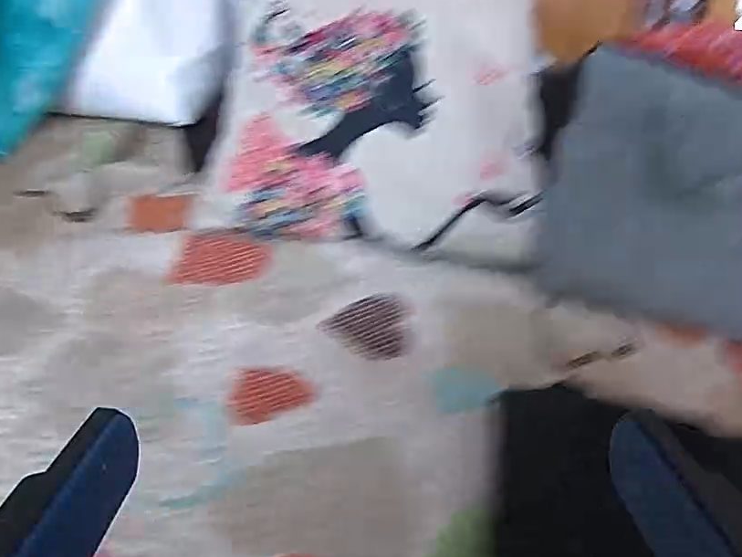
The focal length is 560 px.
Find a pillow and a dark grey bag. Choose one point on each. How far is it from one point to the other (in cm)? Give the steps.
Pillow: at (380, 100), depth ≈ 55.2 cm
Dark grey bag: at (689, 204), depth ≈ 53.6 cm
Offset across the image ≈ 34.8 cm
Depth offset = 55.2 - 53.6 = 1.6 cm
Straight-line distance = √(offset across the image² + depth offset²) = √(34.8² + 1.6²) = 34.8 cm
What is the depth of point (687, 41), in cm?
54.6
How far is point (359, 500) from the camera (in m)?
0.317
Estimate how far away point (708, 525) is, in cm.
6.6
